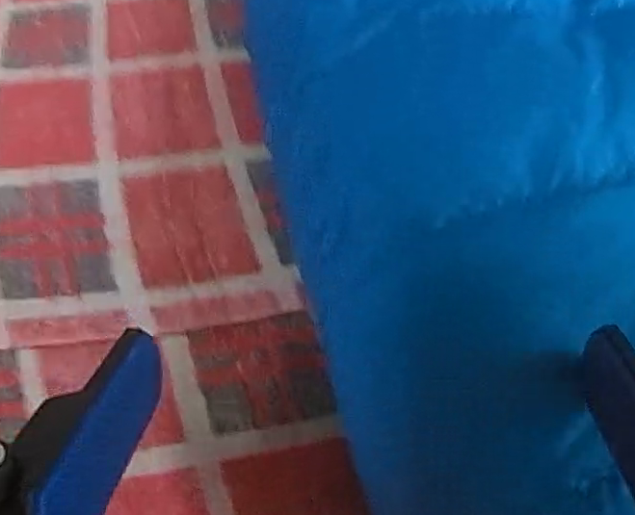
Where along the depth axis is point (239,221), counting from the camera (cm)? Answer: That's 20 centimeters.
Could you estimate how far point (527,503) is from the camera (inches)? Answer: 5 inches, roughly.
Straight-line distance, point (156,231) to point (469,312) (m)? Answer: About 0.11 meters, straight-line.
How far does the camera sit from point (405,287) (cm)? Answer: 14 centimeters, roughly.
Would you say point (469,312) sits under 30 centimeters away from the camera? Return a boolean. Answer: true
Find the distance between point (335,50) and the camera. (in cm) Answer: Its depth is about 18 centimeters.
